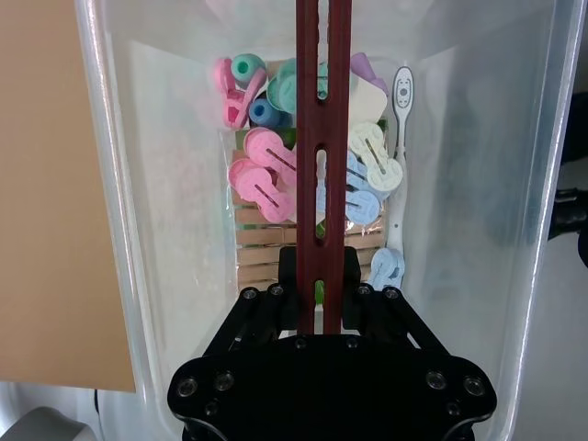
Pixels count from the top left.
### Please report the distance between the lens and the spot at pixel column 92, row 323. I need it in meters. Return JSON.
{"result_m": 0.458}

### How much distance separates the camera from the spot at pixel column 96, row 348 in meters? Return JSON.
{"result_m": 0.466}

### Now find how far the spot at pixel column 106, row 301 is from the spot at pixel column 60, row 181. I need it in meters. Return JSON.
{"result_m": 0.156}

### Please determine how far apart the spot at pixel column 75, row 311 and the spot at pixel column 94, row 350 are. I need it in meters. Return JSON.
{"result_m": 0.057}

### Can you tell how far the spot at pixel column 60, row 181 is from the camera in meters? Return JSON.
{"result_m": 0.418}

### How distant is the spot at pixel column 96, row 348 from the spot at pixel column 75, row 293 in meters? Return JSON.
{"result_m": 0.079}

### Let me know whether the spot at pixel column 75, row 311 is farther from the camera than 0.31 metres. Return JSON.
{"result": true}

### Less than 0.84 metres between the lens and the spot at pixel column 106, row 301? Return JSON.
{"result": true}

